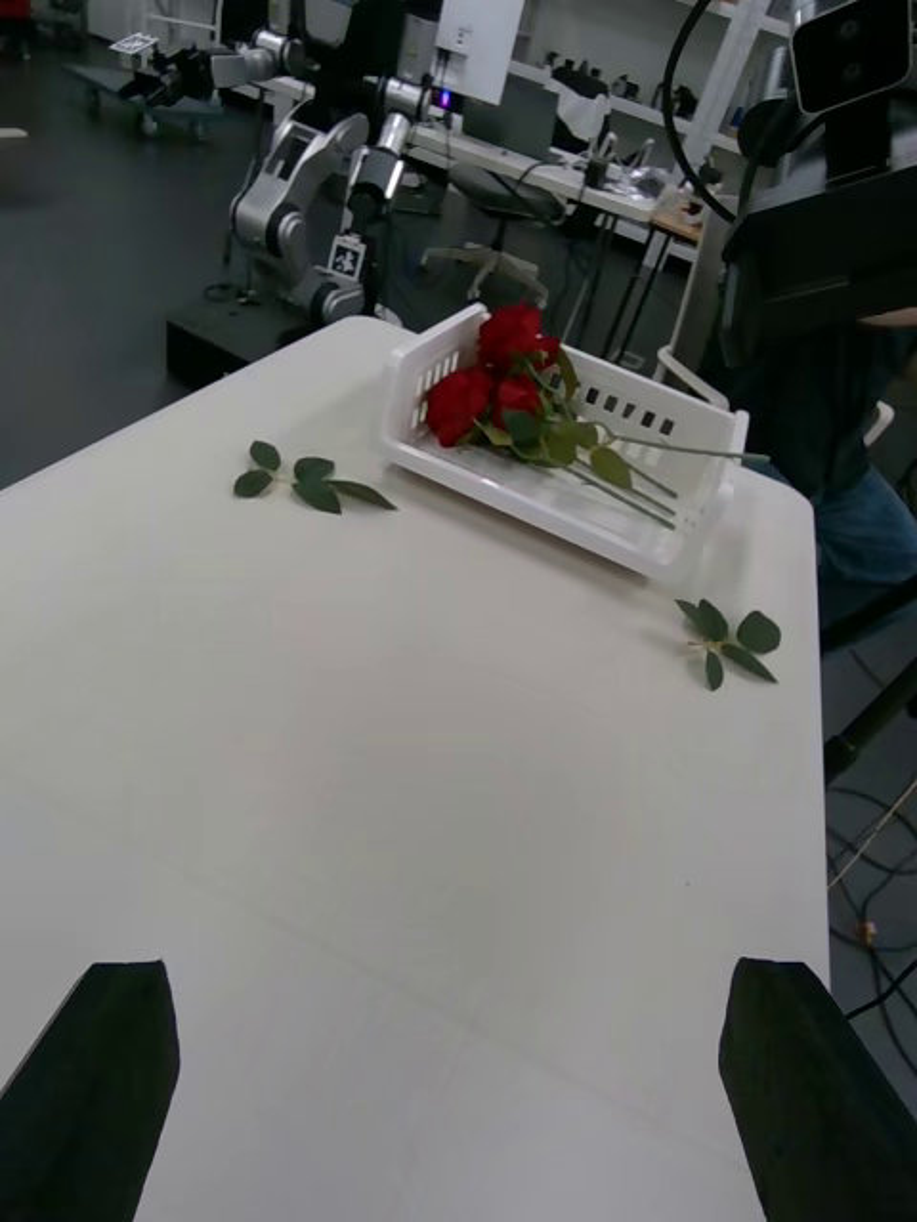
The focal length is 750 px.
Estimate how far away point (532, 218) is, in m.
3.26
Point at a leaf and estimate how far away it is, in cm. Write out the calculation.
Position in the image: (759, 634)
Opposite edges: (743, 623), (777, 648)
Size in pixels = √((777 − 743)² + (648 − 623)²) = 42 px
Actual size ≈ 4.0 cm
Depth = focal length × actual size ÷ size in pixels = 750 × 4.0 ÷ 42 = 71.4 cm
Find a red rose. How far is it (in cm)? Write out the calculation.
Position in the image: (453, 409)
Opposite edges: (432, 428), (486, 374)
Size in pixels = √((486 − 432)² + (428 − 374)²) = 76 px
Actual size ≈ 8.5 cm
Depth = focal length × actual size ÷ size in pixels = 750 × 8.5 ÷ 76 = 83.9 cm
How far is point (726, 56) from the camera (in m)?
4.38
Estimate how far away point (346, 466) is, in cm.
80.3
